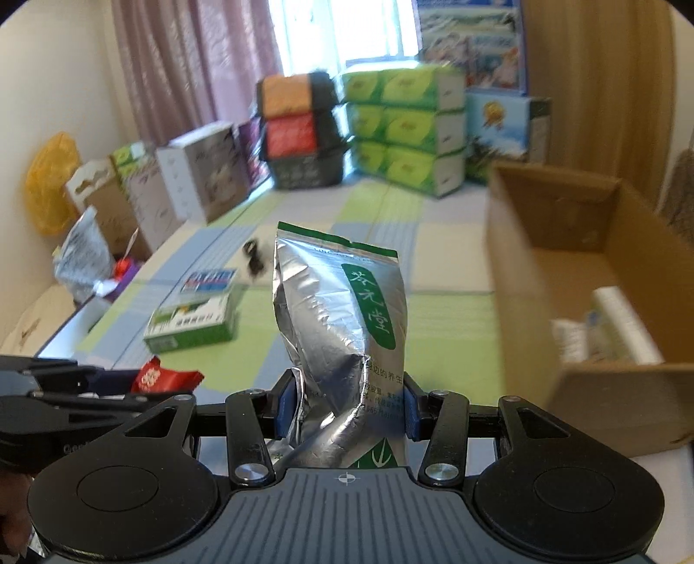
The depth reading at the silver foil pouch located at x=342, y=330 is 12 cm.
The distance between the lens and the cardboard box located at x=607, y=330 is 23 cm.
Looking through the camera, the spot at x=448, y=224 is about 51 cm away.
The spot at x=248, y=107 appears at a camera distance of 143 cm.
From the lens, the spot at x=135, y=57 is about 122 cm away.
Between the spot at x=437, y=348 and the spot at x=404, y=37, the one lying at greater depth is the spot at x=404, y=37.
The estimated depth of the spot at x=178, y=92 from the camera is 136 cm.
